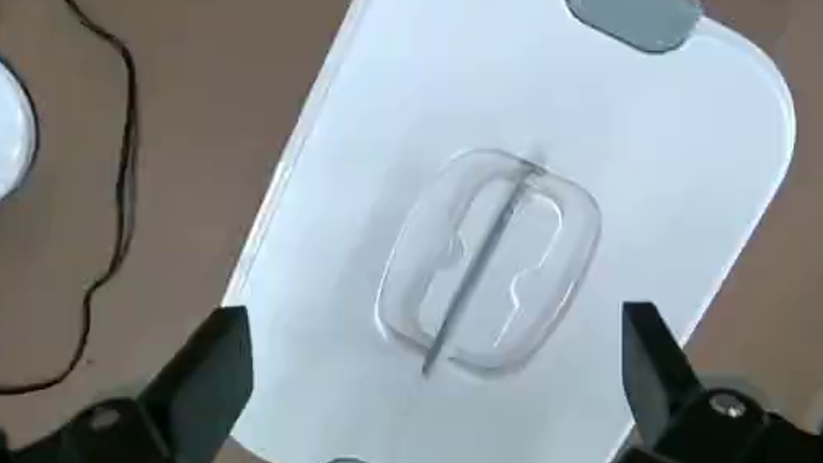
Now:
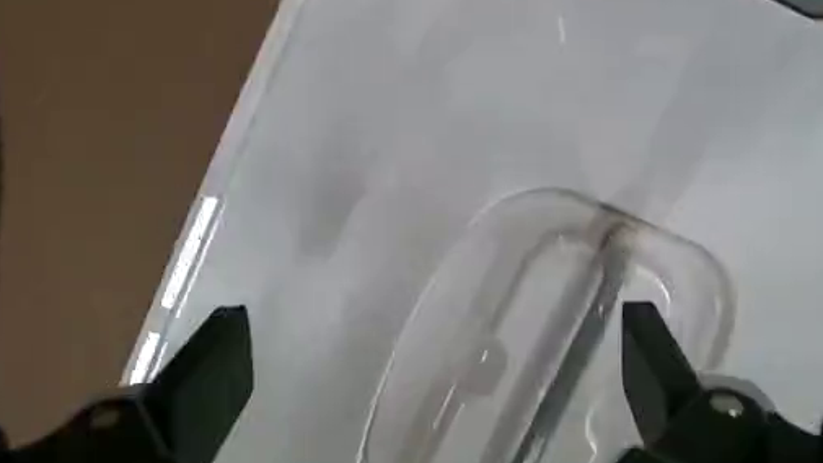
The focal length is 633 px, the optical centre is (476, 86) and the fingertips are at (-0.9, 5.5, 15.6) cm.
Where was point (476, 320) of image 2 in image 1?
[446, 225]
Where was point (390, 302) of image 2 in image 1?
[392, 218]
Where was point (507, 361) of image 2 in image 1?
[464, 248]
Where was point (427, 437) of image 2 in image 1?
[417, 293]
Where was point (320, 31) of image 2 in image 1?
[354, 65]
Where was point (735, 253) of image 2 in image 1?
[602, 191]
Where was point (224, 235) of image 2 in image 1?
[294, 188]
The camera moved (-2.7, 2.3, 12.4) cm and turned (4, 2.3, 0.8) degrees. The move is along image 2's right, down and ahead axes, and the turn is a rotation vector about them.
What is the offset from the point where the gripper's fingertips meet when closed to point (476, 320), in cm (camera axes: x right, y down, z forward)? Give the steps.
Same point in image 1: (446, 225)
Lens distortion: small
With the camera's turn undone = (446, 225) rotated by (-4, -2.3, -0.8) degrees = (422, 273)
Shift in x = 422 - 476 = -54 px
Pixels from centre = 422 - 476 = -54 px
Depth = (focal length × move right - pixels from centre × move ahead) / shift = (633 × (-2.7) - (-54) × 12.4) / (-54) = (-1709.1 - (-669.6)) / (-54) = -1039.5 / (-54) = 19.2 cm
Right of the camera = (x - centre x) × depth / focal length = (476 - 476) × 19.2 / 633 = 0.0 cm
Down from the camera = (y - centre y) × depth / focal length = (320 - 86) × 19.2 / 633 = 7.1 cm
From the fingertips = (right, down, depth) - fingertips = (0.0, 7.1, 19.2) - (-0.9, 5.5, 15.6) = (0.9, 1.6, 3.6) cm
If I closed now, would that point be between the fingertips? no
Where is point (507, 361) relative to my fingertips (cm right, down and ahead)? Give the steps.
Same point in image 1: (464, 248)
Lens distortion: small
With the camera's turn undone = (464, 248) rotated by (-4, -2.3, -0.8) degrees = (441, 297)
Shift in x = 441 - 507 = -66 px
Pixels from centre = 441 - 476 = -35 px
Depth = (focal length × move right - pixels from centre × move ahead) / shift = (633 × (-2.7) - (-35) × 12.4) / (-66) = (-1709.1 - (-434)) / (-66) = -1275.1 / (-66) = 19.3 cm
Right of the camera = (x - centre x) × depth / focal length = (507 - 476) × 19.3 / 633 = 0.9 cm
Down from the camera = (y - centre y) × depth / focal length = (361 - 86) × 19.3 / 633 = 8.4 cm
From the fingertips = (right, down, depth) - fingertips = (0.9, 8.4, 19.3) - (-0.9, 5.5, 15.6) = (1.8, 2.9, 3.7) cm
If I closed now, would that point be between the fingertips? no
